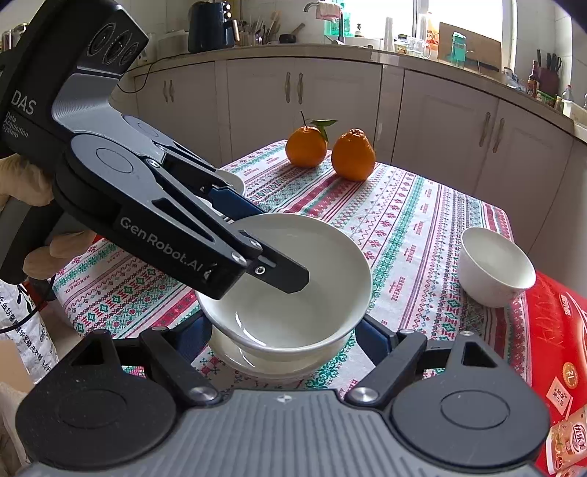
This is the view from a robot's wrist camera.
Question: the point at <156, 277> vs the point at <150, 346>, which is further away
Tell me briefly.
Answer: That's the point at <156, 277>.

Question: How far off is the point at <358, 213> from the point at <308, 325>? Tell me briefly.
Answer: approx 10.4 inches

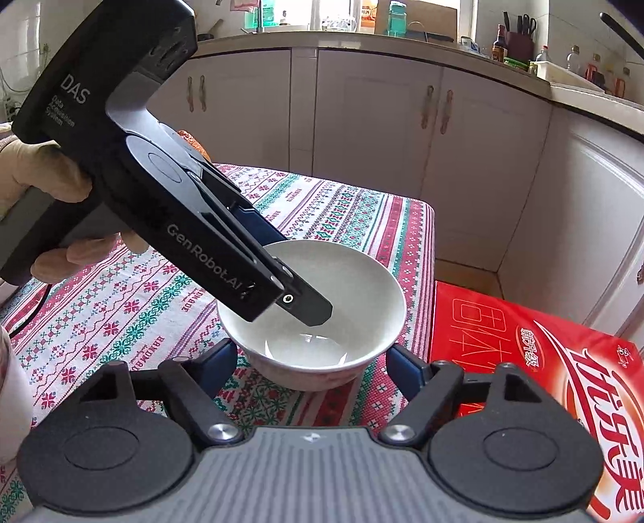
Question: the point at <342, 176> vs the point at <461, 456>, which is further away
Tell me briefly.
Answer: That's the point at <342, 176>.

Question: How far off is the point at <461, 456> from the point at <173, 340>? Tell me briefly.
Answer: approx 8.3 inches

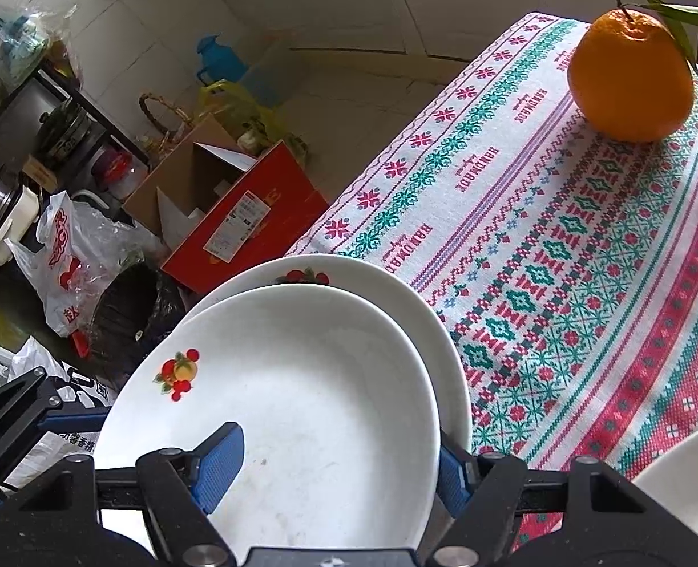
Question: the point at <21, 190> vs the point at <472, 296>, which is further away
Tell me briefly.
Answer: That's the point at <21, 190>.

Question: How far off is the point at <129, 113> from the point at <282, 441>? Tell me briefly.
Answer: approx 62.9 inches

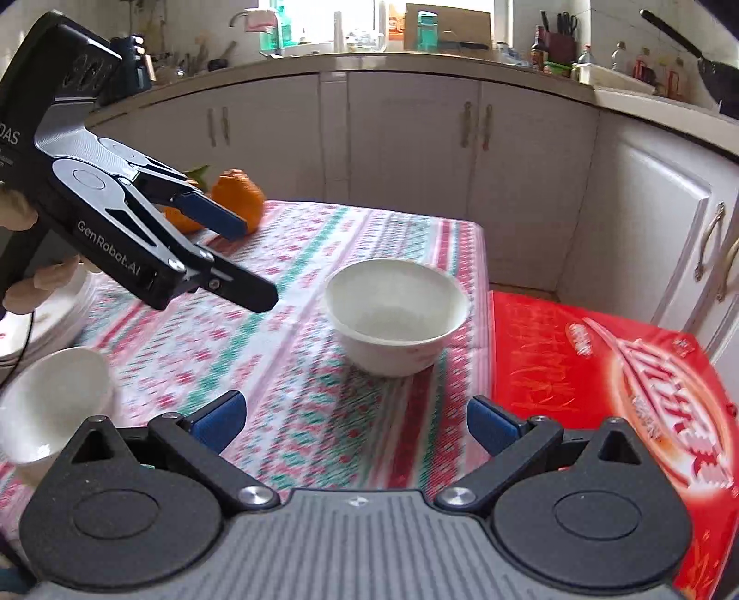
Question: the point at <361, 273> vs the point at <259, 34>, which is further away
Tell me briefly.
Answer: That's the point at <259, 34>.

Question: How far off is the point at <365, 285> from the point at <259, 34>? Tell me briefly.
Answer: approx 61.5 inches

